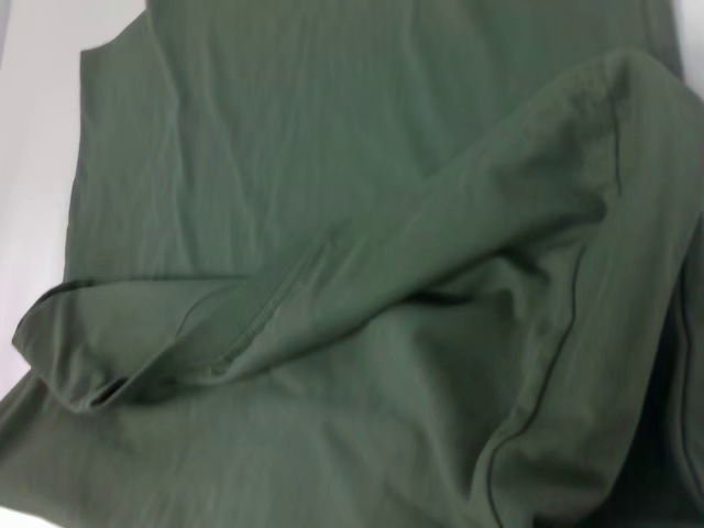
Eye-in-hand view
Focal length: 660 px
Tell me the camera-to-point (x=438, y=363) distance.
Roughly 279 mm
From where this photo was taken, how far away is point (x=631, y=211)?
Roughly 241 mm
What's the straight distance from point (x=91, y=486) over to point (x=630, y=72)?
Roughly 417 mm
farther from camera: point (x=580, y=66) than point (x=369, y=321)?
Nope
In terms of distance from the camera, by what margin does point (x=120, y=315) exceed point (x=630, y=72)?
Roughly 234 mm
